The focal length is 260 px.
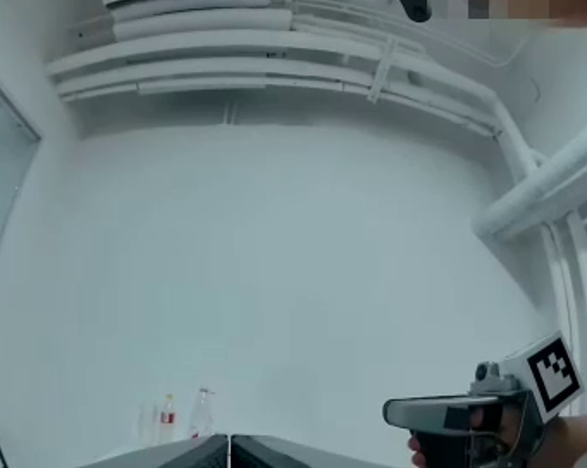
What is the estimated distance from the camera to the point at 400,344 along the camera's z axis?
1.238m

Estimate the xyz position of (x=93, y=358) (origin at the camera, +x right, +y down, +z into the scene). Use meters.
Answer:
(-0.960, 0.568, 0.910)

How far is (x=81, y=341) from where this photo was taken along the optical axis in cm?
93.8

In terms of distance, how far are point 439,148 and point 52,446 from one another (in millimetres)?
3221

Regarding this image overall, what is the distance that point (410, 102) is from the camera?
1.813 m

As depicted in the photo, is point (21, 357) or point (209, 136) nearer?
point (21, 357)

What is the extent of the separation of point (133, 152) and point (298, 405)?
185.2 cm

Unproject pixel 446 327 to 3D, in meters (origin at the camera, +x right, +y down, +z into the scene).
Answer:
(0.869, 0.464, 1.339)

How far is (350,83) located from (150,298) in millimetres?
1788

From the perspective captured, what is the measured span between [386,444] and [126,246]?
1695mm

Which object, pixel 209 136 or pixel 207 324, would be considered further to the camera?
pixel 209 136

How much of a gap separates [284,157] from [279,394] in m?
1.386

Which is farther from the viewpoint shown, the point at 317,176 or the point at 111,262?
the point at 317,176

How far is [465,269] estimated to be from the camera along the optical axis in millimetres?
1557

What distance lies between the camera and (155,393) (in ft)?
2.956

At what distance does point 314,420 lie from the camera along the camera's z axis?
0.982 m

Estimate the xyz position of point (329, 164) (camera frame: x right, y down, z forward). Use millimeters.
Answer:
(234, -446, 1744)

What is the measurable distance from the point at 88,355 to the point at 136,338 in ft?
0.933

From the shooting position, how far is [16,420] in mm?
619

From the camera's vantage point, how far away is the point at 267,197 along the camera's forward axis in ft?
5.024

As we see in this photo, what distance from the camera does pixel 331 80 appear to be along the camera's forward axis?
170.7 cm
